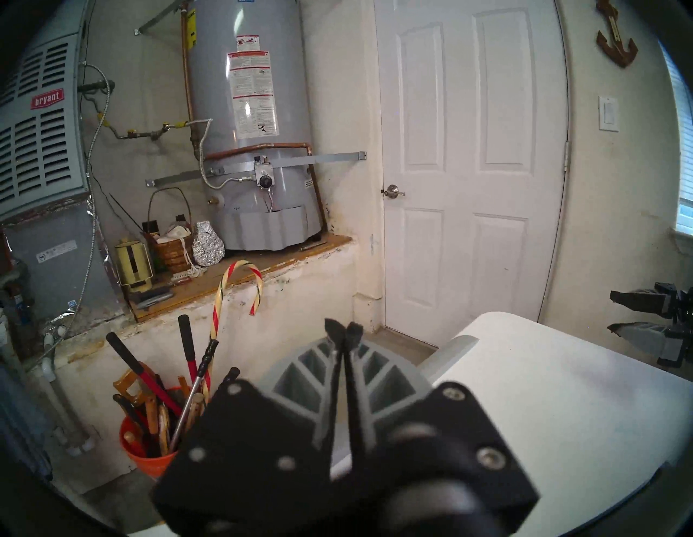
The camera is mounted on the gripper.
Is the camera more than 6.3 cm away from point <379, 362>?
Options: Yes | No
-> Yes
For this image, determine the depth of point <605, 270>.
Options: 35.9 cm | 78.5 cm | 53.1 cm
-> 78.5 cm
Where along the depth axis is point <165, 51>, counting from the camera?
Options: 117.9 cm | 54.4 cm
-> 117.9 cm
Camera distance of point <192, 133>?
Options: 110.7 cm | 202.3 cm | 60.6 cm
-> 110.7 cm
